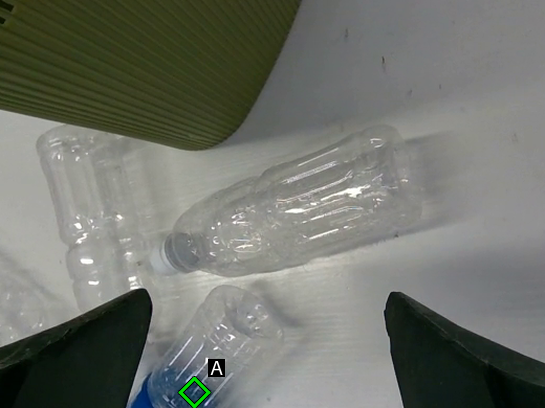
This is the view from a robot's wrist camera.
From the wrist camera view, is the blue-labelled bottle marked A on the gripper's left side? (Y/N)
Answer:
Y.
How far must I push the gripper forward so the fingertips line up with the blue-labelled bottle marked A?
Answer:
About 28 millimeters.
